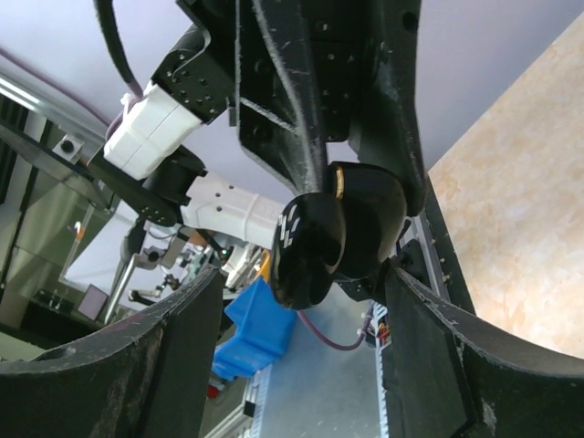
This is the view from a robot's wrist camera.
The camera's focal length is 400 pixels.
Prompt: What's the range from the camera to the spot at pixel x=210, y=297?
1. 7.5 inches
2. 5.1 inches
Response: 2

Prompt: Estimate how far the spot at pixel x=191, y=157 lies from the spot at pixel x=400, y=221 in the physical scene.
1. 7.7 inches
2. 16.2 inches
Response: 2

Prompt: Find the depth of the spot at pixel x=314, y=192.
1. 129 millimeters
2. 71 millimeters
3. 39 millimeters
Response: 1

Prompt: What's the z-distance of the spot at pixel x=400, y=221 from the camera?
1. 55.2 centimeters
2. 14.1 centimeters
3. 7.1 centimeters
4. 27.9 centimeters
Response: 2

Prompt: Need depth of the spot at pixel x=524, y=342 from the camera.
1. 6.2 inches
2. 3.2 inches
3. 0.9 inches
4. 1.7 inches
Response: 2

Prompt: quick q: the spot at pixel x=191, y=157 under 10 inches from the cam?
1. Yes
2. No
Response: 2

